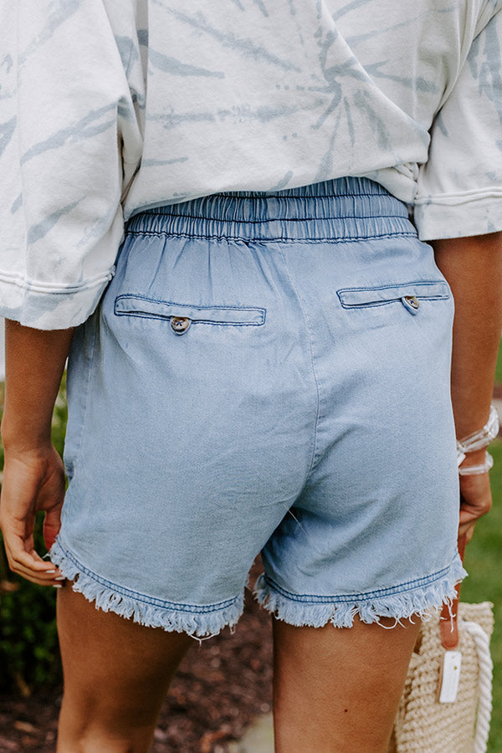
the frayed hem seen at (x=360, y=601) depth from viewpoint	125.7 cm
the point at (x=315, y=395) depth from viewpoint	118.0 cm
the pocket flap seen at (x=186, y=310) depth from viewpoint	118.6 cm
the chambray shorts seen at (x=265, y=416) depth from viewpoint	117.8 cm
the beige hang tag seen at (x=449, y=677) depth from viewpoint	150.6 cm
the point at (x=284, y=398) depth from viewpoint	117.8 cm
